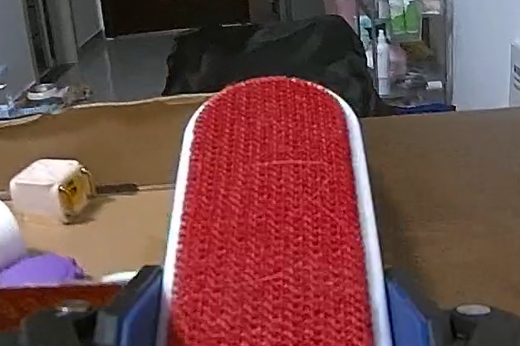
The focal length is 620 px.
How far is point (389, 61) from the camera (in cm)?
194.9
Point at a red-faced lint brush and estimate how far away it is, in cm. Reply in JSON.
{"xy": [273, 258], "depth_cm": 13.5}
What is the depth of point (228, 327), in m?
0.123
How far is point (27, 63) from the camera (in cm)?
332.2
